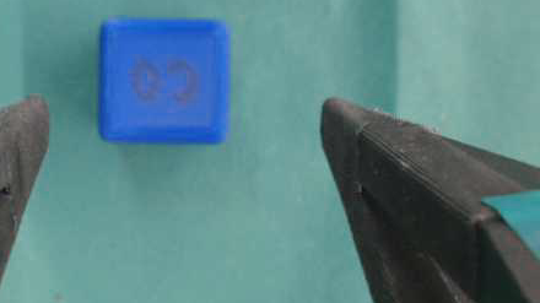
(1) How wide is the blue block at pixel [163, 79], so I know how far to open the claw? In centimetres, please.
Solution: 4.0 centimetres
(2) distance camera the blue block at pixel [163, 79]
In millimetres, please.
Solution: 240 millimetres
